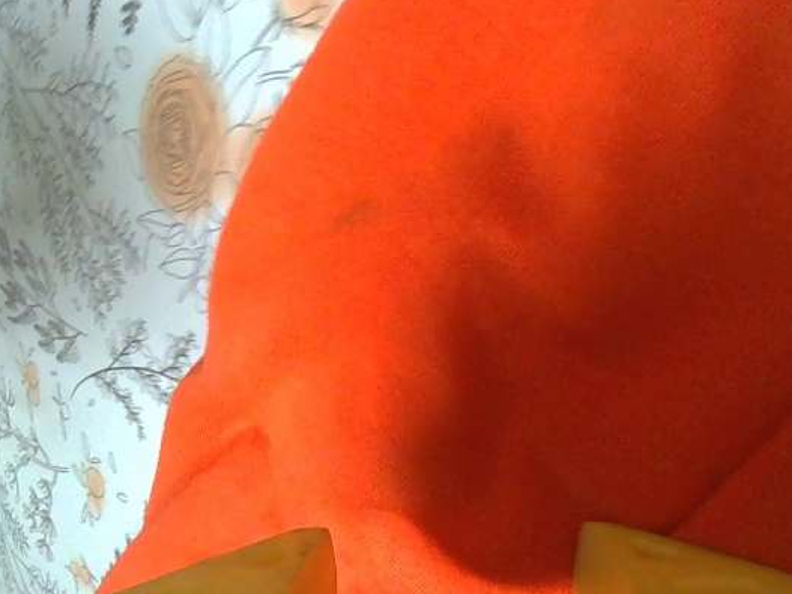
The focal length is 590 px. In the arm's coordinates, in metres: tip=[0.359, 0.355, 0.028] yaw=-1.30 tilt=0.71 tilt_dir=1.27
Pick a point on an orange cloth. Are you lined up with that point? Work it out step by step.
Orange cloth: pixel (574, 253)
Where the gripper would land if lowered vertically: (474, 543)
Offset right in the image ≈ 0.015 m
Offset up in the image ≈ 0.047 m
Image right, in the arm's axes = (cos(yaw), sin(yaw)) = (cos(-1.30), sin(-1.30)) = (0.267, -0.964)
Image up, in the arm's axes = (-sin(yaw), cos(yaw)) = (0.964, 0.267)
Move = offset right × image right + offset up × image up = 0.015 × (0.267, -0.964) + 0.047 × (0.964, 0.267) = (0.049, -0.002) m
New position = tip + move = (0.359, 0.355) + (0.049, -0.002) = (0.408, 0.353) m
Length of the move = √(0.049² + (-0.002)²) = 0.049 m
Lined up (within 0.02 m)? 0.049 ≥ 0.02, so no
